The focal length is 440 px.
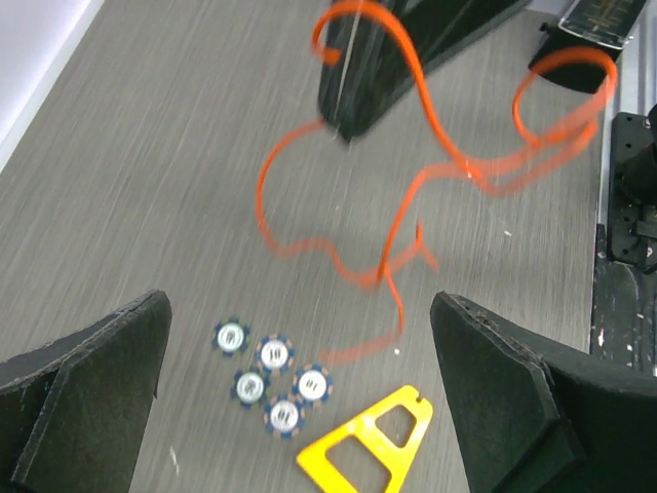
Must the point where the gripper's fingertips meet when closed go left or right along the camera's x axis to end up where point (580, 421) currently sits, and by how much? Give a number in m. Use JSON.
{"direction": "right", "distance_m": 0.047}

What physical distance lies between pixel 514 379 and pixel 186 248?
453mm

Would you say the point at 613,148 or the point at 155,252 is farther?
the point at 613,148

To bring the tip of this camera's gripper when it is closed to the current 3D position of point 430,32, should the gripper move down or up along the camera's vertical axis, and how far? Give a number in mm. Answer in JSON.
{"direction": "up", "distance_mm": 84}

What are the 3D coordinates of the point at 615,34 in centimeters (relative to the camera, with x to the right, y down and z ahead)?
(33.3, -24.7, 52.1)

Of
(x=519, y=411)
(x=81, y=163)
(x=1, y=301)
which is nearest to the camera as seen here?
(x=519, y=411)

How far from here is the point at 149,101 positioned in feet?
1.88

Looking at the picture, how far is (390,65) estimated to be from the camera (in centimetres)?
12.9

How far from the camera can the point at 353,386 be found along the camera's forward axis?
0.45 meters

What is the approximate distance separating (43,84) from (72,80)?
0.125ft

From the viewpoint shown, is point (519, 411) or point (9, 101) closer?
point (519, 411)

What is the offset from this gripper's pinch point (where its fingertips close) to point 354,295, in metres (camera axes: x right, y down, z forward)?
(0.035, 0.034, 0.331)

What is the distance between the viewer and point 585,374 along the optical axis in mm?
78

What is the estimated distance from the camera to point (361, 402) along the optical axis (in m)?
0.44

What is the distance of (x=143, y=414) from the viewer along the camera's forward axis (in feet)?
0.40

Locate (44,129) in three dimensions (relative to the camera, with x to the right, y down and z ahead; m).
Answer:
(-0.365, -0.150, 0.556)

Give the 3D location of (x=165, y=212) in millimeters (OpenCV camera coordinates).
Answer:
(-191, -40, 514)

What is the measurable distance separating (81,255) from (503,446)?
510mm

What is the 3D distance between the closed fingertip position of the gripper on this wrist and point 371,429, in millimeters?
312

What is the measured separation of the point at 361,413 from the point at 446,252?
0.20 metres

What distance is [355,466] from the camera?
417 millimetres

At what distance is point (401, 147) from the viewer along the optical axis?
54.9 cm

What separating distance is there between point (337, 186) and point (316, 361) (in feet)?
0.67

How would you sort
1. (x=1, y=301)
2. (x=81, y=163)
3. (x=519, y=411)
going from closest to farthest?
(x=519, y=411) < (x=1, y=301) < (x=81, y=163)

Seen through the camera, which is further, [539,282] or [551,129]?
[551,129]

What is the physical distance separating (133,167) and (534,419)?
545mm

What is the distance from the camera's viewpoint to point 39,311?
0.47 meters
